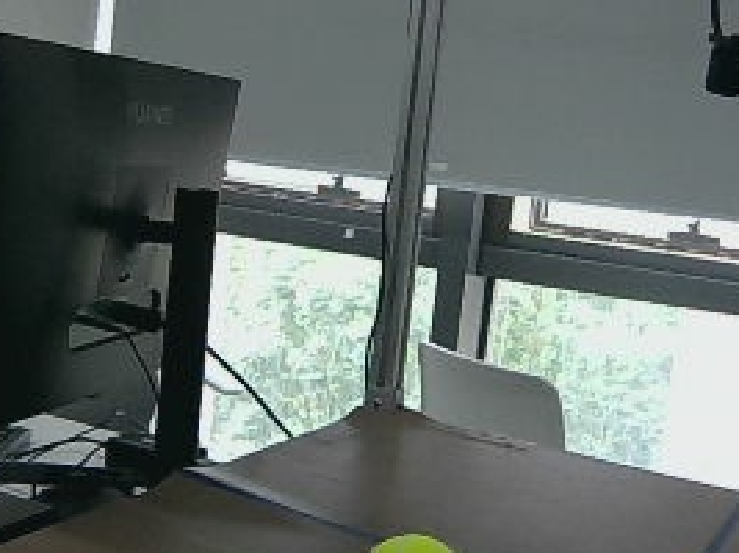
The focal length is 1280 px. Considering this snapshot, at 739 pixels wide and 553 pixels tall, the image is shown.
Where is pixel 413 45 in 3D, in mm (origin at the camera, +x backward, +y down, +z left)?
(-1331, -242, -46)

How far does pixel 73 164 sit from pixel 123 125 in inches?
3.55

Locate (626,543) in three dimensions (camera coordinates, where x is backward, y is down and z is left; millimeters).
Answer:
(-1051, 211, -204)

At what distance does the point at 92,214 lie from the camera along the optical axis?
3.668 feet

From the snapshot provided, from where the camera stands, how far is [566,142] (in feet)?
7.890

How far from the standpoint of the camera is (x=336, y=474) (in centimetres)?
113.0

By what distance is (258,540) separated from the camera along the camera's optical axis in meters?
0.937

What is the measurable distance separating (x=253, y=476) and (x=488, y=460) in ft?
0.854

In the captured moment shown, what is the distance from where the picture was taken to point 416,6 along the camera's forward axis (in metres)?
1.329

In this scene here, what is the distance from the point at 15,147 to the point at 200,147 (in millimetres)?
351

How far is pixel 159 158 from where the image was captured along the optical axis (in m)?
1.227

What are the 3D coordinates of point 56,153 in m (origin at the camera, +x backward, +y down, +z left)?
(-1.042, -0.101, 0.257)

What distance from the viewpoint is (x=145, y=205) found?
1.218 m

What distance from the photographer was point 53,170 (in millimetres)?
1042

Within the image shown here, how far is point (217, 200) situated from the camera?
3.829 feet
